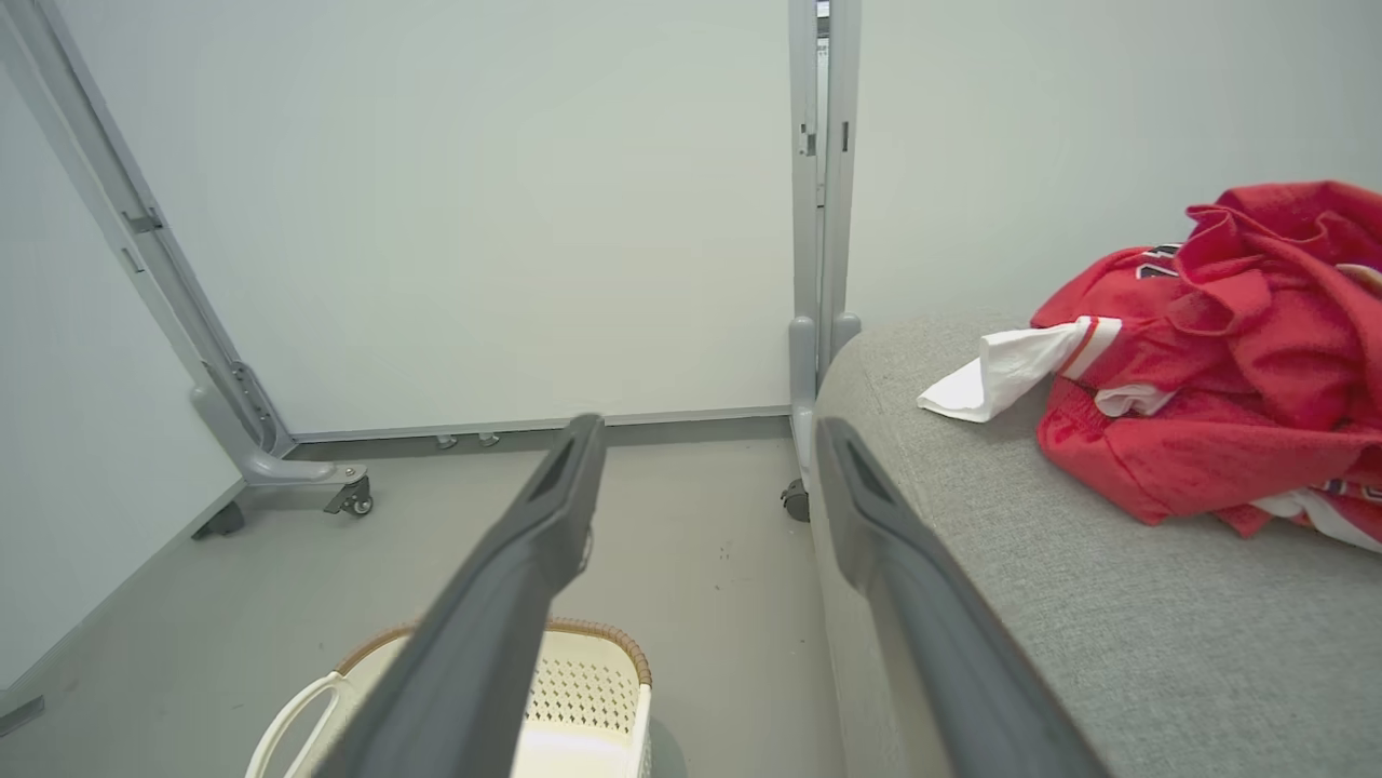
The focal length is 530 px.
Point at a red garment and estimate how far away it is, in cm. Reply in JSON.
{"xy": [1249, 336], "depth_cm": 22.4}
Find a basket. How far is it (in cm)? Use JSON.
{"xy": [583, 736], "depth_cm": 52.4}
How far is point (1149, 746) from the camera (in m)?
0.188
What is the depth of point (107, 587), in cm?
66.3
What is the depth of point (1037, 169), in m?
0.680
